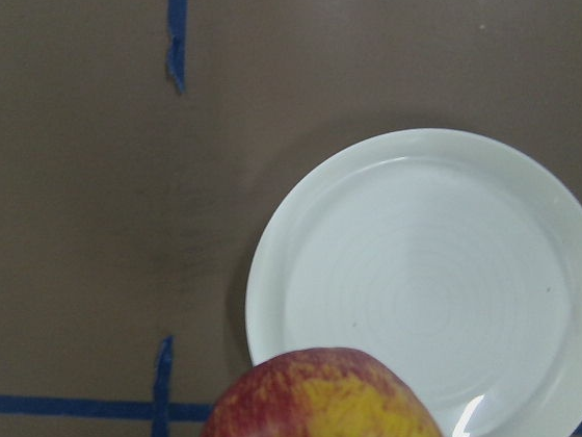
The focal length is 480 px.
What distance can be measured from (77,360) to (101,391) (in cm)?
2.0

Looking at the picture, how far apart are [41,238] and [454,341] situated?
8.76 inches

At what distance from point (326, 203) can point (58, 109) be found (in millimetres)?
148

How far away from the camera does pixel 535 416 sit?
0.254 metres

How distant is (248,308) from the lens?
23.5 cm

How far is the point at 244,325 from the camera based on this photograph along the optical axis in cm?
25.4

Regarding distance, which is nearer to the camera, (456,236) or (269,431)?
(269,431)

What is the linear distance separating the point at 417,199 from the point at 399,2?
10.5 centimetres

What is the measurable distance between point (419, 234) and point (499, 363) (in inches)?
3.13

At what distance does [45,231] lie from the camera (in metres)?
0.249

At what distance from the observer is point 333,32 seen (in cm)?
25.5

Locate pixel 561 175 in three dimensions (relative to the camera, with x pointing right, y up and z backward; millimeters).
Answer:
(146, 23, -263)

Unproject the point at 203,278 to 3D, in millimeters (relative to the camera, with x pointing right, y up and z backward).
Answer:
(-46, -31, -253)

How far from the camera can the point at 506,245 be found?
25.7 centimetres

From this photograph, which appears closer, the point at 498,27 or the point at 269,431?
the point at 269,431

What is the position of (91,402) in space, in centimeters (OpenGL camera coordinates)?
(-10.3, -9.5, -24.9)

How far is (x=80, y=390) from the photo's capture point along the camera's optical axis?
9.84 inches

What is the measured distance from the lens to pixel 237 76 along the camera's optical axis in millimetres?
253

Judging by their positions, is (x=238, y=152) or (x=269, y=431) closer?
(x=269, y=431)

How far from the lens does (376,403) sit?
139 millimetres
